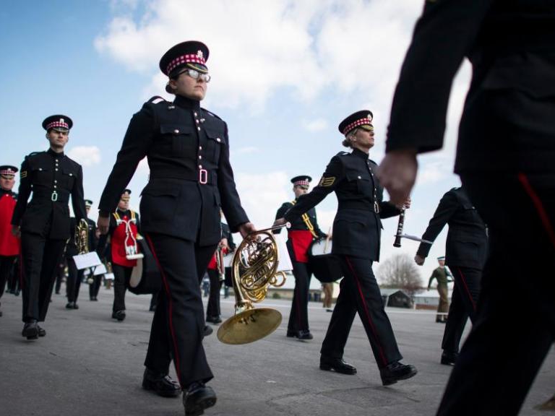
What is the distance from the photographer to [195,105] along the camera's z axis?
424cm

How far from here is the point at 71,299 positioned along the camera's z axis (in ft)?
38.1

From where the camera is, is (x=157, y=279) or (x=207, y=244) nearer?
(x=207, y=244)

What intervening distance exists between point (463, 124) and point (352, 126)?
13.3 ft

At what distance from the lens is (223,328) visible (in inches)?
157

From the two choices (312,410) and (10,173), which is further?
(10,173)

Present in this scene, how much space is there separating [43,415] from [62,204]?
3.92 meters

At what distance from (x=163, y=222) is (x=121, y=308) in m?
6.32

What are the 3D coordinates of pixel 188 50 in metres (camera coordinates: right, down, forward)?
(-0.65, -1.15, 4.25)

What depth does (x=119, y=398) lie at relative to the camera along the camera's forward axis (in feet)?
12.0

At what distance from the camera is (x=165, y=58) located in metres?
4.29

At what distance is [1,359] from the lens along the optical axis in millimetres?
4688

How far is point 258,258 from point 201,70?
1.47 metres

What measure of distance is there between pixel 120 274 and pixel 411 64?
383 inches

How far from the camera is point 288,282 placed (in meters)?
49.9

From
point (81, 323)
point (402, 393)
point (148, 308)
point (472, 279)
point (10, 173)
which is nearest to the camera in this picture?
point (402, 393)

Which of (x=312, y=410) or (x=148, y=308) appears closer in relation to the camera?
(x=312, y=410)

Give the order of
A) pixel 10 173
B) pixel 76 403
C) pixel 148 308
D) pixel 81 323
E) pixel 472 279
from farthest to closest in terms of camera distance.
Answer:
pixel 148 308, pixel 10 173, pixel 81 323, pixel 472 279, pixel 76 403

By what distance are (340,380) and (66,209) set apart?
3731 millimetres

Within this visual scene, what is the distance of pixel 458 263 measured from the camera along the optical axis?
6.49m

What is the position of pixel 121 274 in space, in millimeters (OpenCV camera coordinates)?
(-2889, 1221, 10763)

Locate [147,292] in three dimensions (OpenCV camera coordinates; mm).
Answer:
(-1479, 955, 6620)

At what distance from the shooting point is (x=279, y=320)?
407 cm
